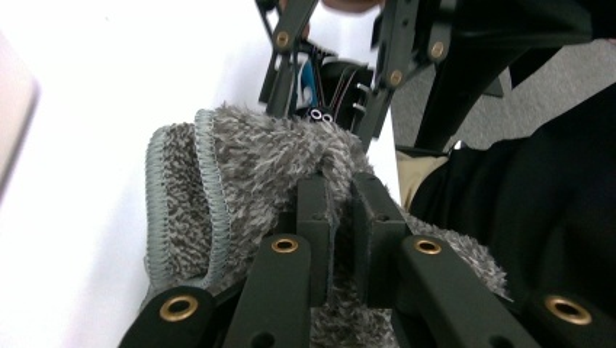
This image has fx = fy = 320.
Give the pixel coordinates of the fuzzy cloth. 240,167
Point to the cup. I can't tell, because I don't see any cup.
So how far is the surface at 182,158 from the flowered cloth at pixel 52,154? This photo doesn't show any flowered cloth.
